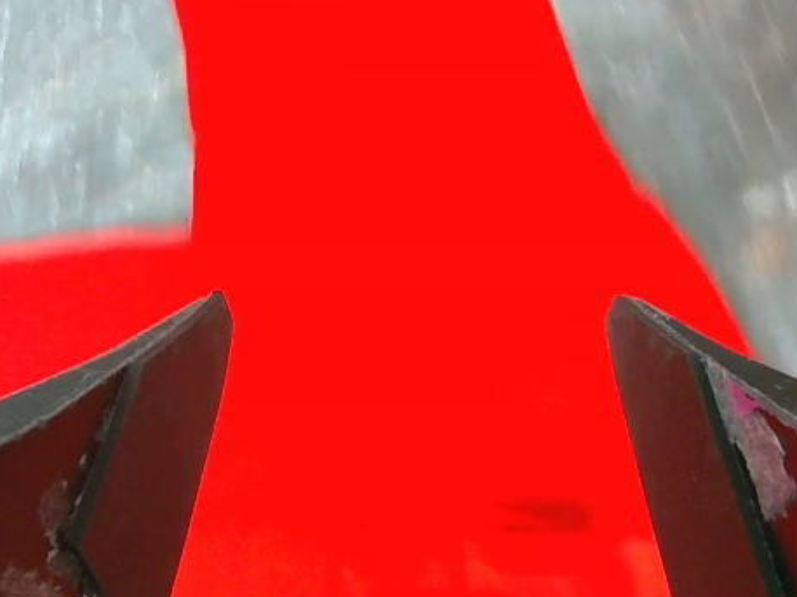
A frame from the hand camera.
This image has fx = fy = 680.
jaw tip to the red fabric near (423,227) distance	152 millimetres
